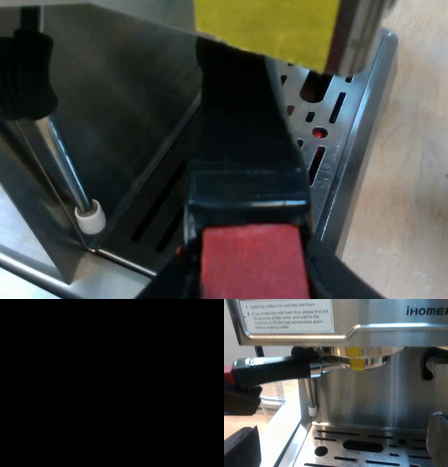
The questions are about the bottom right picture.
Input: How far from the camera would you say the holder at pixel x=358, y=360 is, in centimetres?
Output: I'd estimate 20.1 cm.
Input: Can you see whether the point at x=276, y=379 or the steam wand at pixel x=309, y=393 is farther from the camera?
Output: The steam wand at pixel x=309, y=393 is farther.
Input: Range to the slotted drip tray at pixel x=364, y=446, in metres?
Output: The camera is 0.302 m from the slotted drip tray at pixel x=364, y=446.
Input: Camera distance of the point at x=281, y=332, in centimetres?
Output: Maybe 16.6 cm.
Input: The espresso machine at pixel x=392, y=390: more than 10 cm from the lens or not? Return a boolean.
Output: true
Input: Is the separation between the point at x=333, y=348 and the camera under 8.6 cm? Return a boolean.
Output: false
